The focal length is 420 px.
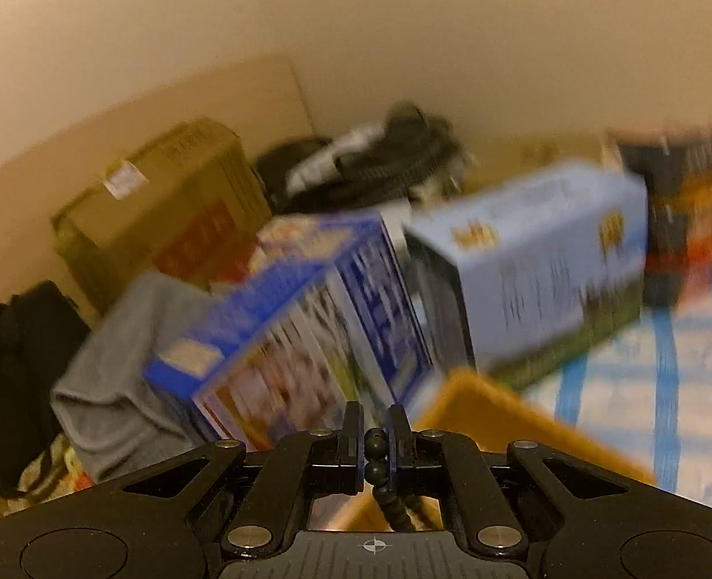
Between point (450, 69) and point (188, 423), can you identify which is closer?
point (188, 423)

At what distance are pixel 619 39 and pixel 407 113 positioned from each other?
642 mm

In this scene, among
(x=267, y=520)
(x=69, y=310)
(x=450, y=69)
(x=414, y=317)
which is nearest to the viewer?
(x=267, y=520)

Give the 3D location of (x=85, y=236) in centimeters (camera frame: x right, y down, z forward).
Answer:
(-45.5, -9.3, 60.7)

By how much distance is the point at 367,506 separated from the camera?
27.6cm

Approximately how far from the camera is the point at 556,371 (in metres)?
0.462

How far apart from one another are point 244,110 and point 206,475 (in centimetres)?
127.8

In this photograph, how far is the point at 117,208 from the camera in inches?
25.88

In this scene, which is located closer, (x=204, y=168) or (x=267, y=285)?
(x=267, y=285)

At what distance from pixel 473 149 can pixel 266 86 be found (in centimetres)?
67.6

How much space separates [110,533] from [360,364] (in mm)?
384

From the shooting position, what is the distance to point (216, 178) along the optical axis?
0.829m

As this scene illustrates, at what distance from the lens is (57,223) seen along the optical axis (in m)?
0.635

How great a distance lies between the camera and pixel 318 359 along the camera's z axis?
38.3 centimetres

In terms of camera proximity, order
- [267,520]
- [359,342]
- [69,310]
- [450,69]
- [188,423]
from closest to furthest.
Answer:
[267,520] → [188,423] → [359,342] → [69,310] → [450,69]

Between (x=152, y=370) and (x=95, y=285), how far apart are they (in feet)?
1.526

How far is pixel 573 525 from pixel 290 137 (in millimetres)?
1416

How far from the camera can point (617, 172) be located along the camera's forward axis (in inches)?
17.28

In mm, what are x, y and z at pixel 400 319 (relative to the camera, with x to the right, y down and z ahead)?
(51, 34, 482)

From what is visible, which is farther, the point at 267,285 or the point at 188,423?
the point at 267,285

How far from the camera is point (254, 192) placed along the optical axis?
0.935 metres

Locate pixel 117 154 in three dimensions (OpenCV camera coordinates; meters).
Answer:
(-0.561, -0.321, 0.851)

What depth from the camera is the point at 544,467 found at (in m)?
0.074
